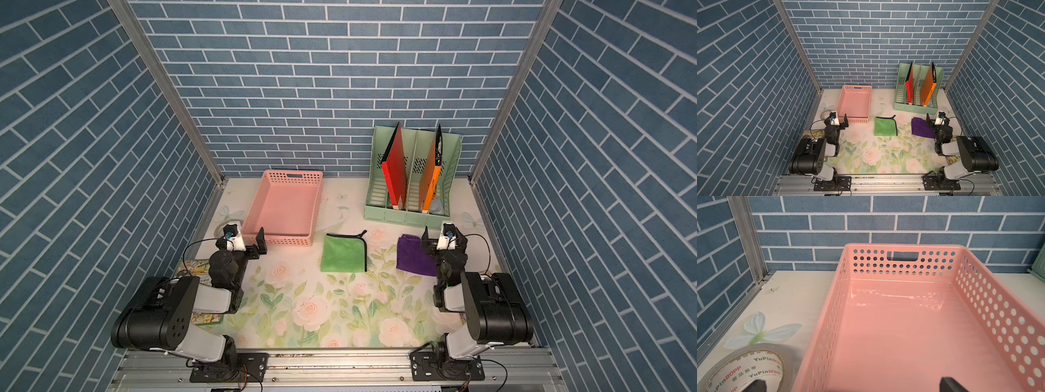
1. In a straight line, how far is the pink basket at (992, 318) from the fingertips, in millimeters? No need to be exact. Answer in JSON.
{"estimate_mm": 268}
